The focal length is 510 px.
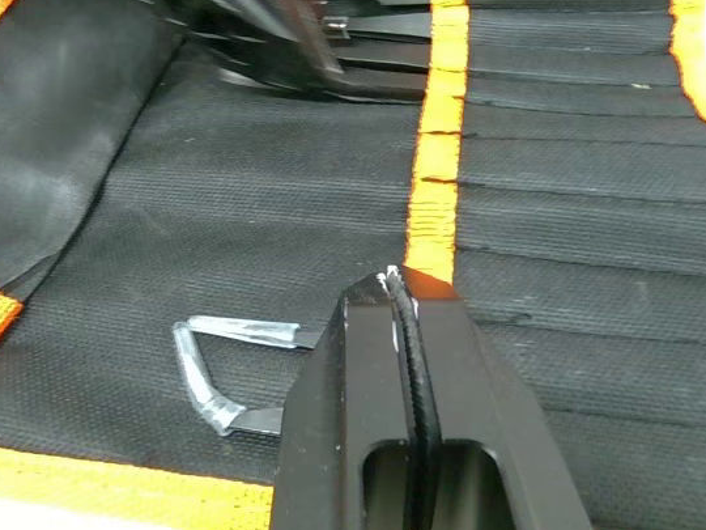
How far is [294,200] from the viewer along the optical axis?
0.396 ft

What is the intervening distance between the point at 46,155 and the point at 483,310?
0.114 m

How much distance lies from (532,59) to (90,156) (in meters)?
0.126

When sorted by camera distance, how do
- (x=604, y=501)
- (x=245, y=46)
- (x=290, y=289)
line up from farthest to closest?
(x=245, y=46)
(x=290, y=289)
(x=604, y=501)

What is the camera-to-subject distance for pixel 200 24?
132mm

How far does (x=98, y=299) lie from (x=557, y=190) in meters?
0.104

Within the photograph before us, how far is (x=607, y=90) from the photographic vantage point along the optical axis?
13.8 cm

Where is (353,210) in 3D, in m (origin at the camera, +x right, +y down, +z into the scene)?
(0.000, -0.013, 0.119)

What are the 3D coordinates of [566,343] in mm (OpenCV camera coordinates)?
(40, 15, 97)

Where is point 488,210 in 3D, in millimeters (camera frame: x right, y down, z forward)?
(30, -12, 115)

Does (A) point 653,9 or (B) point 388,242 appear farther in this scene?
(A) point 653,9

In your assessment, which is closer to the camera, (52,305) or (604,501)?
(604,501)

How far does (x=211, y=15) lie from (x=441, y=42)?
0.067 metres

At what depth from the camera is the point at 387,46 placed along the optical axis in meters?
0.154

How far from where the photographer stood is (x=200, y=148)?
0.132 meters

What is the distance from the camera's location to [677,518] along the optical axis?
0.080 metres

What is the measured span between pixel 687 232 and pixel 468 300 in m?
0.049

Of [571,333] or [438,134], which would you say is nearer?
[571,333]

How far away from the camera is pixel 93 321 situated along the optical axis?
10.7 cm

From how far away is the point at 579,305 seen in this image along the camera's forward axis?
0.101 meters

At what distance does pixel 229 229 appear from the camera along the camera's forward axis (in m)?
0.120

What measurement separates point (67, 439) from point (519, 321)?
0.288 feet

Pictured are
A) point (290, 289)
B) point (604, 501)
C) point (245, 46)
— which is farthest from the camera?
point (245, 46)
